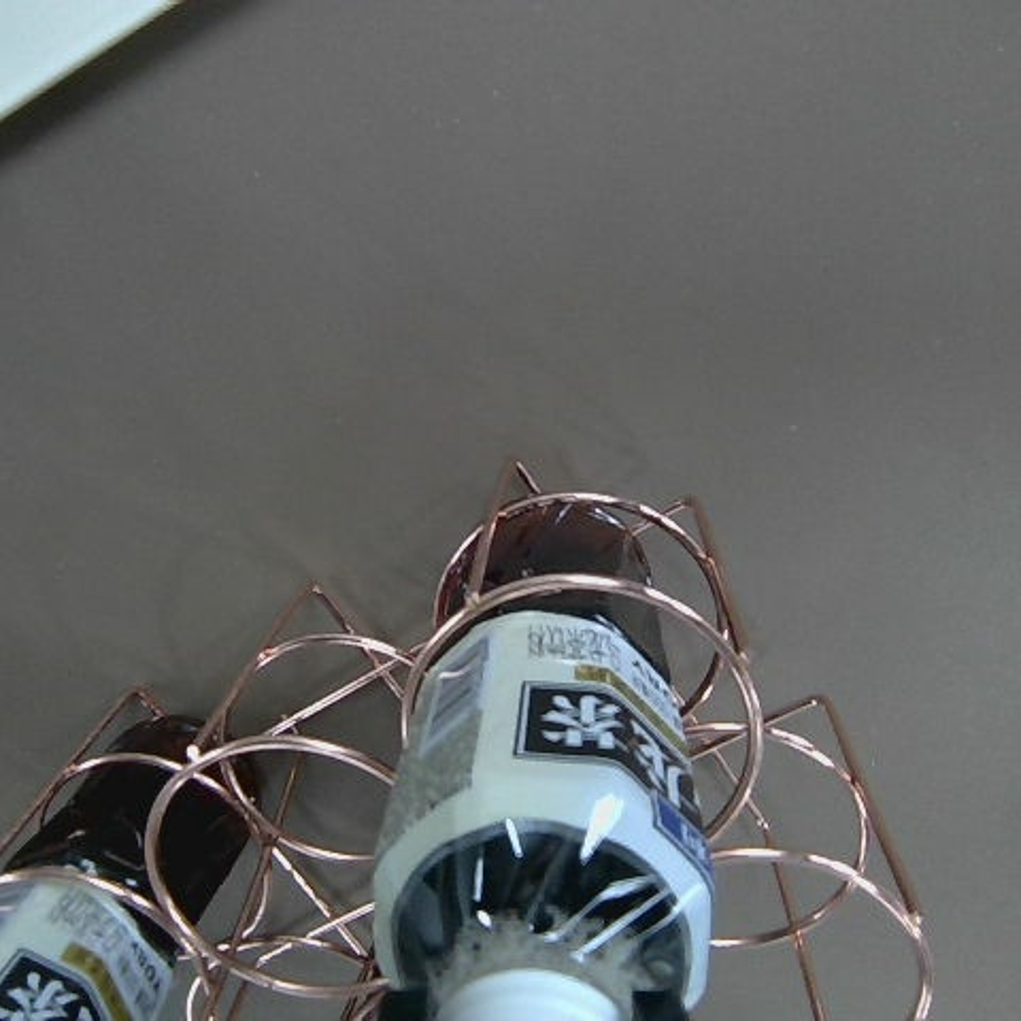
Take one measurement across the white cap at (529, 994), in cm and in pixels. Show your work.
Physical size ≈ 2.3 cm
Opposite edges: (454, 994), (603, 994)
Size in pixels = 603 - 454 = 149 px
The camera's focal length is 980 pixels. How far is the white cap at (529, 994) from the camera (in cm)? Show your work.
Depth = focal length × physical size / size in pixels = 980 × 2.3 / 149 = 15.1 cm
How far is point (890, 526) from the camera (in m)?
0.349
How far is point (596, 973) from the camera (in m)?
0.156
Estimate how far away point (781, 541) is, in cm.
35.3
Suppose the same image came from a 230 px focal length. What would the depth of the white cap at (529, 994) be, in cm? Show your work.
Depth = focal length × physical size / size in pixels = 230 × 2.3 / 149 = 3.6 cm
